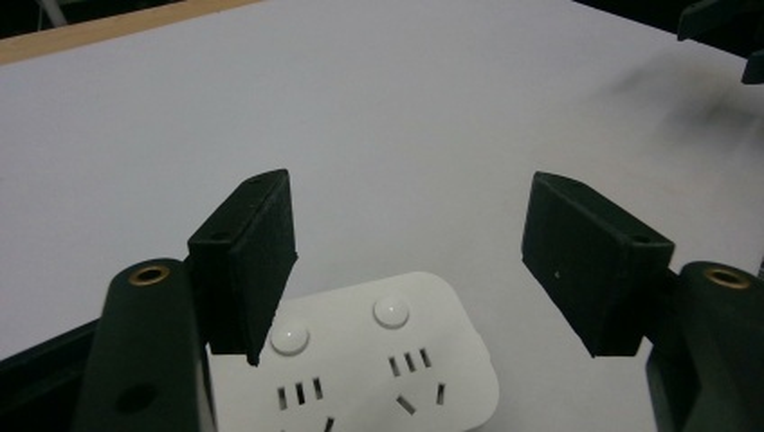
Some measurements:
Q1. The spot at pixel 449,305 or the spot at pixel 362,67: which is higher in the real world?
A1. the spot at pixel 449,305

